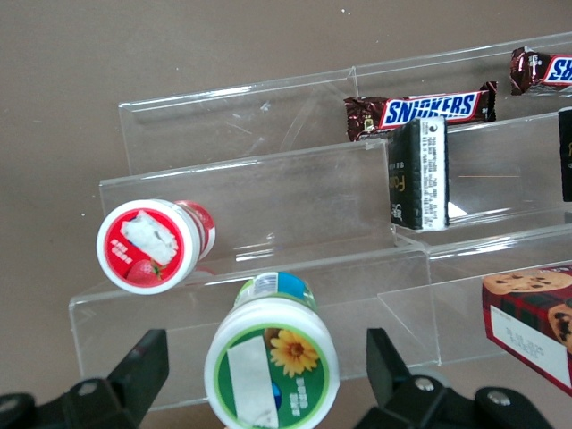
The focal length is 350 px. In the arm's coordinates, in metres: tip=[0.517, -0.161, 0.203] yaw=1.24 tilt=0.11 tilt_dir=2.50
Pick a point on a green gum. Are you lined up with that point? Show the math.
Green gum: at (271, 361)
Where the gripper would land: (268, 333)
Error right in the picture: about 0.002 m
Error up in the picture: about -0.003 m
Picture right, in the arm's axes = (cos(yaw), sin(yaw)) = (cos(1.24), sin(1.24)) = (0.325, 0.946)
Picture up, in the arm's axes = (-sin(yaw), cos(yaw)) = (-0.946, 0.325)
Move = error right * picture right + error up * picture up = 0.002 * (0.325, 0.946) + (-0.003) * (-0.946, 0.325) = (0.003, 0.001) m
New position = tip + move = (0.517, -0.161) + (0.003, 0.001) = (0.520, -0.160) m
Distance to move = sqrt(0.003^2 + 0.001^2) = 0.003 m
Lined up (within 0.02 m)? 0.003 < 0.02, so yes
